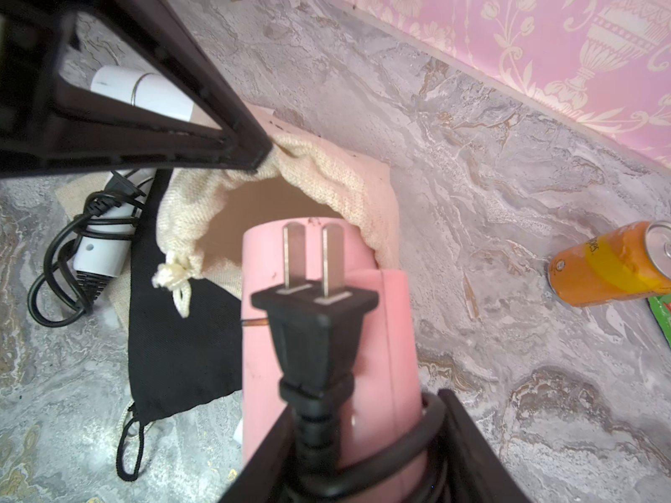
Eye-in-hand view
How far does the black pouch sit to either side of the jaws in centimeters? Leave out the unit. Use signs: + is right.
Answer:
-16.2
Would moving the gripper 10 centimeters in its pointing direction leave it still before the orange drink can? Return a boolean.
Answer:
True
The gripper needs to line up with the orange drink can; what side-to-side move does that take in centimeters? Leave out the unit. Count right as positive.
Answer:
23.4
